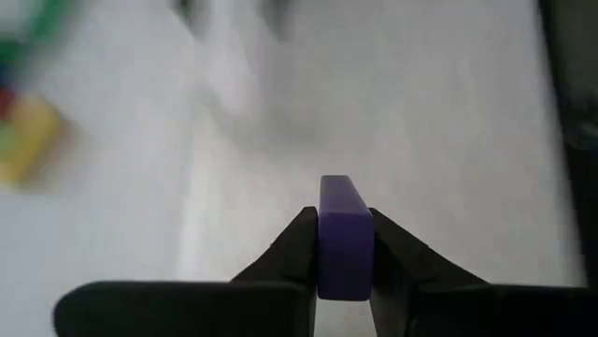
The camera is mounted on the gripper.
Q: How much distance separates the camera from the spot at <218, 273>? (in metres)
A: Roughly 0.274 metres from the viewpoint.
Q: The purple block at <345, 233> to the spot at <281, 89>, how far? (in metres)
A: Best guess: 0.276 metres.
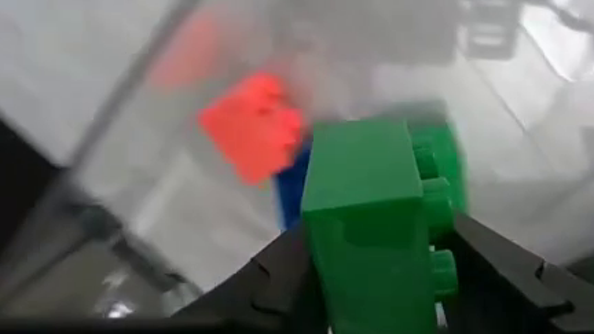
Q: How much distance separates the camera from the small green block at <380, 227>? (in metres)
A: Roughly 0.075 metres from the viewpoint.
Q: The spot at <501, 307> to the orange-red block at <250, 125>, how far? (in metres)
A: Best guess: 0.106 metres.
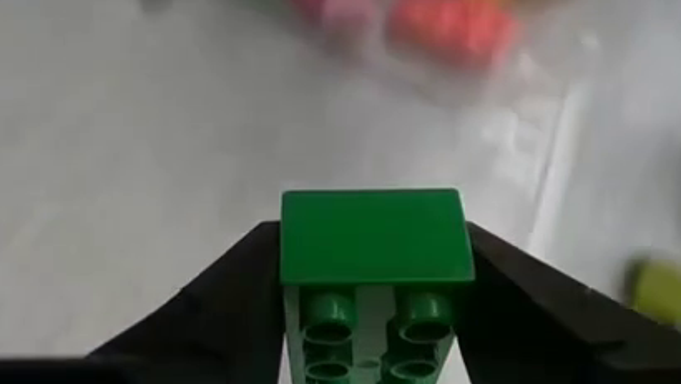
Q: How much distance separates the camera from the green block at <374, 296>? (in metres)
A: Roughly 0.091 metres from the viewpoint.
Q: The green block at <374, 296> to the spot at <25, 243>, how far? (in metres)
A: Best guess: 0.239 metres.
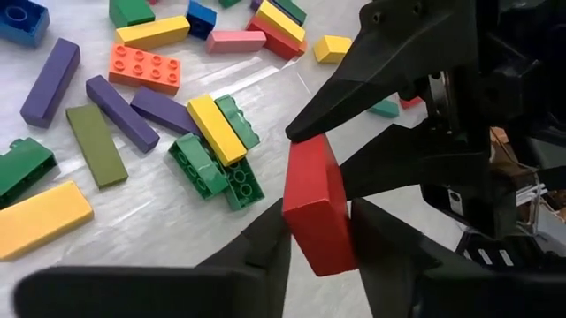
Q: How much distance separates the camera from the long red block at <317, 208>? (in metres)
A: Roughly 0.082 metres from the viewpoint.
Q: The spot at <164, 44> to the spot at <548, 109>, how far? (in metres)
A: Best guess: 0.331 metres.
